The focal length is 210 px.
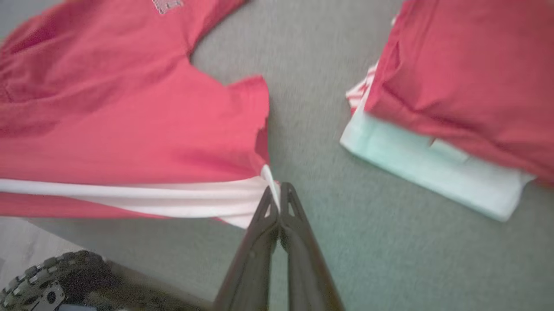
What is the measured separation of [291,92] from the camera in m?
0.197

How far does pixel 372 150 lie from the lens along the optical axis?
16.1 centimetres

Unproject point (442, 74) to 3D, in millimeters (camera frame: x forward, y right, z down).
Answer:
(142, 113, -67)

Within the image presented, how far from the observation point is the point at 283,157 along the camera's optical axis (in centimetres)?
18.7

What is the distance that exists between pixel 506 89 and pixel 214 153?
0.690 feet

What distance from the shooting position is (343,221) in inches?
6.76

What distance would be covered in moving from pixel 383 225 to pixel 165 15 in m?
0.298

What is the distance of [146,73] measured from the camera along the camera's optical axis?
0.702ft

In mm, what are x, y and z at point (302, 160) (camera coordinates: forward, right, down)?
(184, 21, -11)

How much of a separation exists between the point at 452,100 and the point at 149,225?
10.62 inches

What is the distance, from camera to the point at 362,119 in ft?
0.523

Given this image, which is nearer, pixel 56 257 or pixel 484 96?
pixel 484 96

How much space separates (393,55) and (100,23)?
0.306m

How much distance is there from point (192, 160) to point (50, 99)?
186 millimetres

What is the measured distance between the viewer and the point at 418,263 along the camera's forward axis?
157 millimetres

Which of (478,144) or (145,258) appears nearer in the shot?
(478,144)

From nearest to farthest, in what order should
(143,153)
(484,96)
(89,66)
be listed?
(484,96) < (143,153) < (89,66)

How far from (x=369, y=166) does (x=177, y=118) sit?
178 mm

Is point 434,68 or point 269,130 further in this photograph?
point 269,130

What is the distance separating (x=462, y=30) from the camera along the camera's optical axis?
0.140 metres

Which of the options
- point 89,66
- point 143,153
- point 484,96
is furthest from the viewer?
point 89,66

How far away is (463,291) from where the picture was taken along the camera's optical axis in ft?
0.487

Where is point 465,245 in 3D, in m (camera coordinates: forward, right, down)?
(0.152, 0.138, 0.053)
